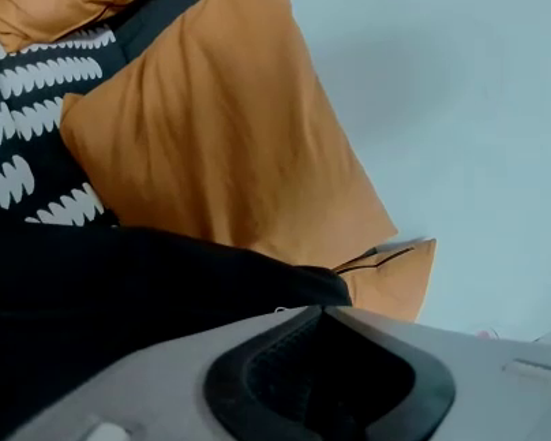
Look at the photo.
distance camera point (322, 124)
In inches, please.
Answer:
Approx. 10.0 inches
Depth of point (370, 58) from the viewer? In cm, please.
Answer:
Approx. 31.4 centimeters
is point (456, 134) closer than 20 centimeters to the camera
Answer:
No
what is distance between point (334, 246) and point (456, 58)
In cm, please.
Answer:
Approx. 48.5 centimeters
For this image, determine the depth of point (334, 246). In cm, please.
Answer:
Approx. 36.1 centimeters
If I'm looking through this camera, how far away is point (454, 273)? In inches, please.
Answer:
Approx. 22.4 inches
